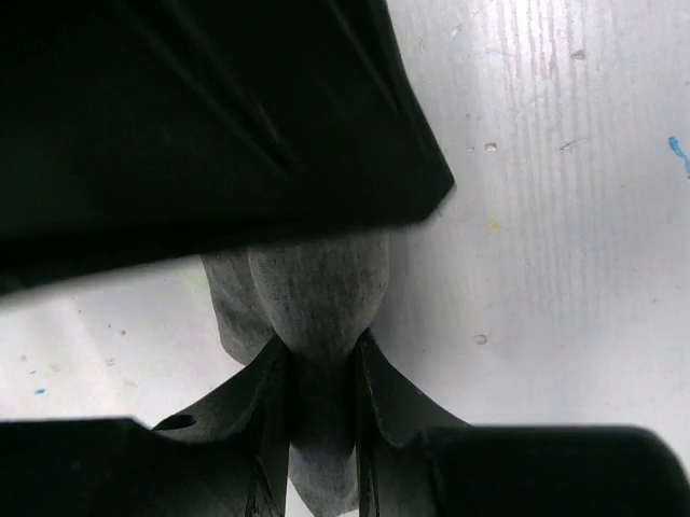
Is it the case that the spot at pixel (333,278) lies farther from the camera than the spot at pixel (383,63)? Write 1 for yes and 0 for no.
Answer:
1
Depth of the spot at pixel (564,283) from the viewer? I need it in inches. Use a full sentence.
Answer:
The distance between the lens and the spot at pixel (564,283) is 5.3 inches.
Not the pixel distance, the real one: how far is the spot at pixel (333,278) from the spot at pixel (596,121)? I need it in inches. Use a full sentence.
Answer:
The distance separating the spot at pixel (333,278) and the spot at pixel (596,121) is roughly 3.4 inches.
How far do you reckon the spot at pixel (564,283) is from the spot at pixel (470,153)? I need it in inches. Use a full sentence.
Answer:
The actual distance between the spot at pixel (564,283) and the spot at pixel (470,153) is close to 2.0 inches.
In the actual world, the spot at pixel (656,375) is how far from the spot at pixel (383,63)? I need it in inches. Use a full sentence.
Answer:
The vector from the spot at pixel (656,375) to the spot at pixel (383,63) has a length of 5.5 inches.
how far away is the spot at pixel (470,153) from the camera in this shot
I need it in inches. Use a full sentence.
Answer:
Seen from the camera, the spot at pixel (470,153) lies at a depth of 5.0 inches.
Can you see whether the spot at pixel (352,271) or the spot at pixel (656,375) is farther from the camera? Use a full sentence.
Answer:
Between the spot at pixel (656,375) and the spot at pixel (352,271), the one that lies farther from the camera is the spot at pixel (656,375).
